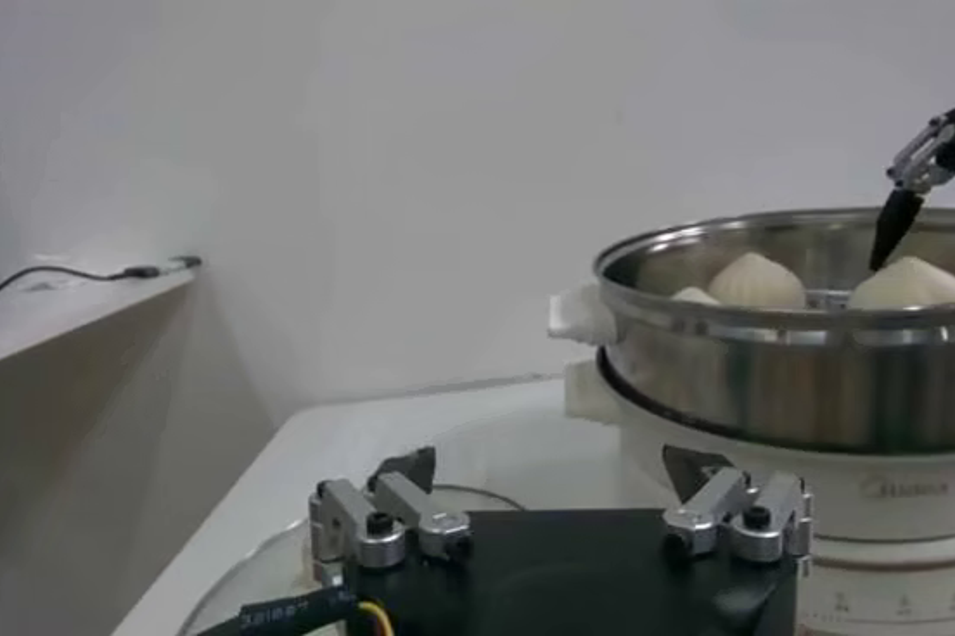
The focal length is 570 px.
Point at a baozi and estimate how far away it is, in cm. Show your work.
Location: (755, 280)
Opposite edges: (716, 277), (802, 283)
Size in the image = √((802 - 716)² + (283 - 277)²) = 86 px
Real size ≈ 6.7 cm
Depth = focal length × real size / size in the image = 570 × 6.7 / 86 = 44.4 cm
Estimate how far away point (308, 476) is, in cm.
59.8
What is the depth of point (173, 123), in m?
0.66
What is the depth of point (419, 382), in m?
0.77
